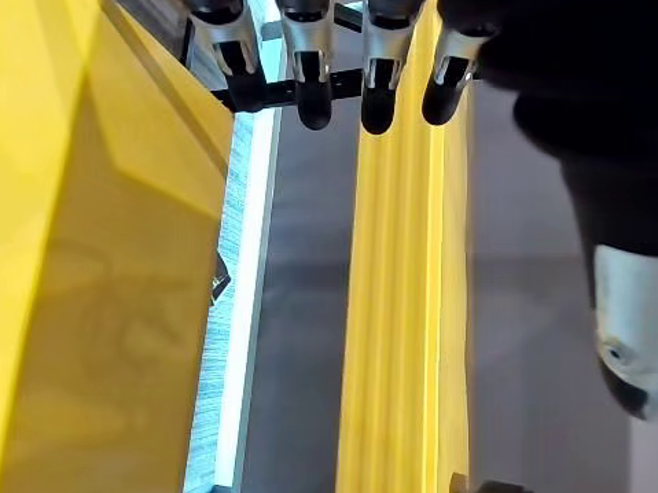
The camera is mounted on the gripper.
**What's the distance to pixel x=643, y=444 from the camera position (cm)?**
75.1 cm

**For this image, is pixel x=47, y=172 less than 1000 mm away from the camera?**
Yes

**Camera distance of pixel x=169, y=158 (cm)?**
70.2 cm

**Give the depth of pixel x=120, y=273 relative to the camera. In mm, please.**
605 mm

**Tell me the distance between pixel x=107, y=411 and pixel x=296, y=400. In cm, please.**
51.5 cm

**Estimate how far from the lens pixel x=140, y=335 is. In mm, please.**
634 mm

